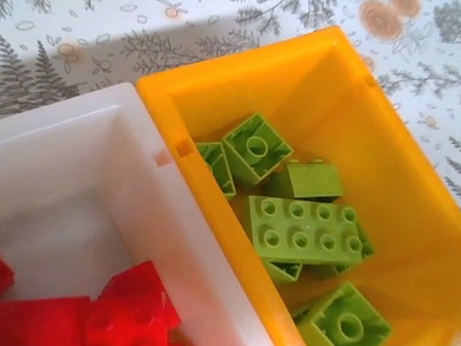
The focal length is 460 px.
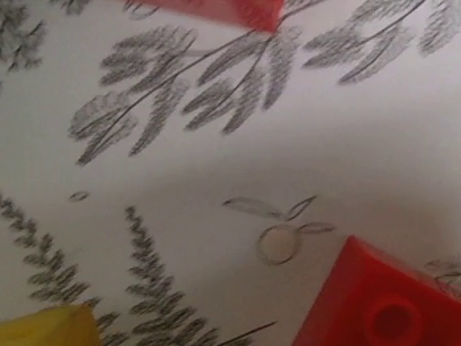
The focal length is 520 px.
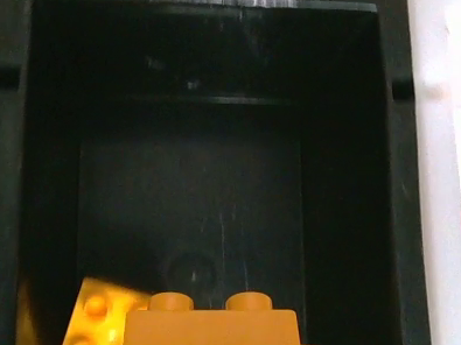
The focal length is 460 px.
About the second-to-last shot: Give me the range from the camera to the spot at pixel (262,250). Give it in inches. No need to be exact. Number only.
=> 4
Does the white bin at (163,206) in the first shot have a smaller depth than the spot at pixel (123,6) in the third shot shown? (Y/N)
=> N
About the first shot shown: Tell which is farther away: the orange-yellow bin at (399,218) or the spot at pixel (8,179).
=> orange-yellow bin at (399,218)
